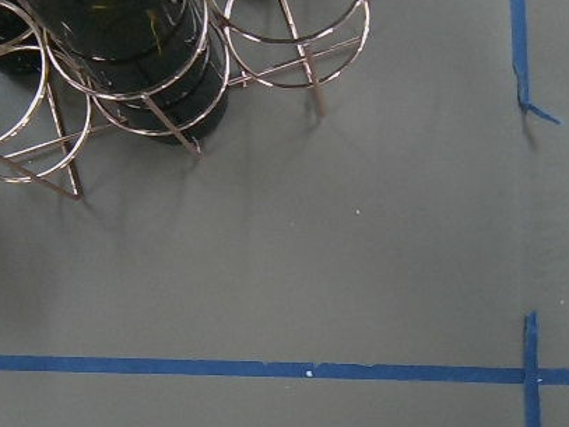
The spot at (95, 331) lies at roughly 17 inches from the camera.
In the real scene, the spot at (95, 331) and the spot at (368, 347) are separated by 7 inches, point to point.
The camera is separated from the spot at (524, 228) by 16 inches.
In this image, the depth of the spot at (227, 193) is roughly 17 inches.
